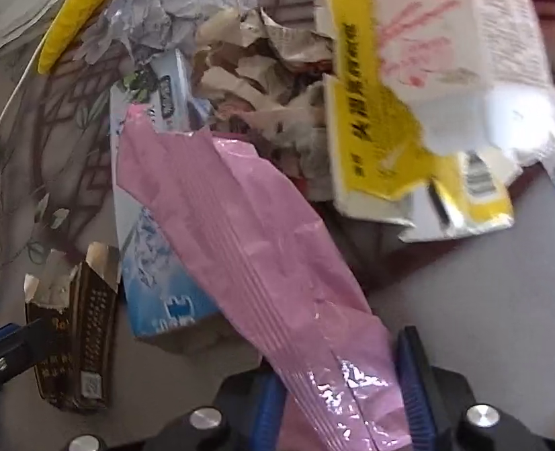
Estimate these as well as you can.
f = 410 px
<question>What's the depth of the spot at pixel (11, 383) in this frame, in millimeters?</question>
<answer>About 230 mm.</answer>
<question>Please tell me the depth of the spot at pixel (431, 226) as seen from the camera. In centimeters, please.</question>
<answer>It's 14.2 cm away.</answer>
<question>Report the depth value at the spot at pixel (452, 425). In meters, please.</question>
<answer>Maybe 0.071 m.</answer>
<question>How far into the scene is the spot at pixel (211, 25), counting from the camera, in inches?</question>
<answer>5.7 in or so.</answer>
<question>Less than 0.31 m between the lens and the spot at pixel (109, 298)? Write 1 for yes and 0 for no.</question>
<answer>1</answer>
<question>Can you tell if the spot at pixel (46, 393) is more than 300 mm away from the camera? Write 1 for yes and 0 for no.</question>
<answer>0</answer>
